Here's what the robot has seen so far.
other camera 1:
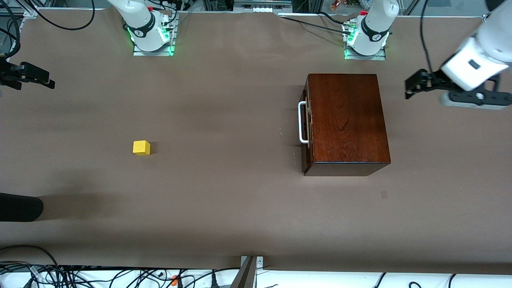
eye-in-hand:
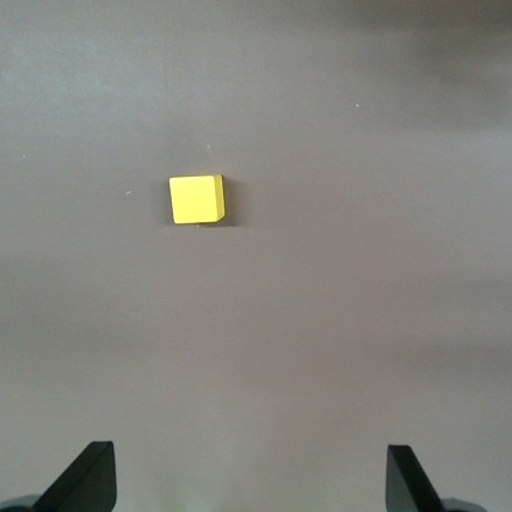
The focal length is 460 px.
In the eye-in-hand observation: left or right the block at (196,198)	left
